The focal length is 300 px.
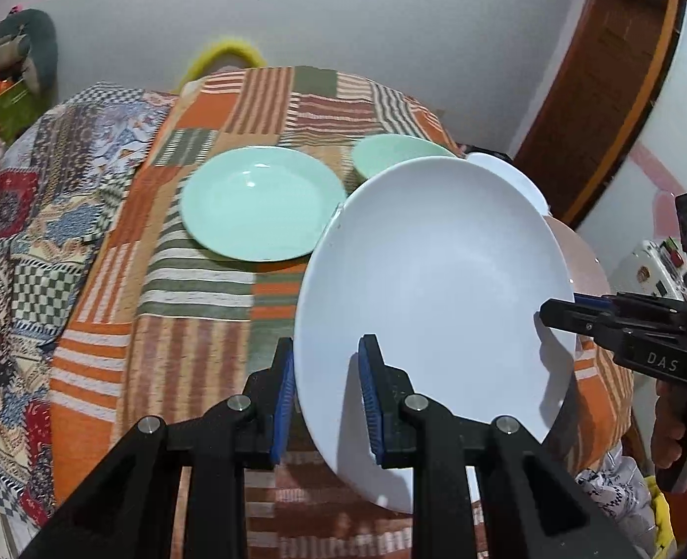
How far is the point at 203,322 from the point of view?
235mm

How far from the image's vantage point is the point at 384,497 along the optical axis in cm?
9.6

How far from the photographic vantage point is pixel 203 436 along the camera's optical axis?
62 mm

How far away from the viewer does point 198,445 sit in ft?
0.193

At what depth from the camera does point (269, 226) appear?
31.2 cm

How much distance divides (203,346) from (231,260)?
91mm

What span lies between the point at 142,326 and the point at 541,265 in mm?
315

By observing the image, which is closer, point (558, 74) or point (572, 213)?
point (572, 213)

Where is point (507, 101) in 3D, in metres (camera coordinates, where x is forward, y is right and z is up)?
(1.671, 1.199, 1.259)

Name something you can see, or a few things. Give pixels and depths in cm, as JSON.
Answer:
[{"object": "plate", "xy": [260, 202], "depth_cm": 32.9}]

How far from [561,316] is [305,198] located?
0.945 ft

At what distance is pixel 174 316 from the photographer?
0.764 feet

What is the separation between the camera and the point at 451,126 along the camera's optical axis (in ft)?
5.815

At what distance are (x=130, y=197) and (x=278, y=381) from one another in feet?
1.361

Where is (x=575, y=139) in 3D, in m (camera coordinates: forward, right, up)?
(1.441, 1.593, 0.921)

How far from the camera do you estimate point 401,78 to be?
141.1cm

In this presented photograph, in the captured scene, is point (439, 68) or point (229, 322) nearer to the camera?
point (229, 322)

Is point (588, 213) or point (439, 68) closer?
point (588, 213)
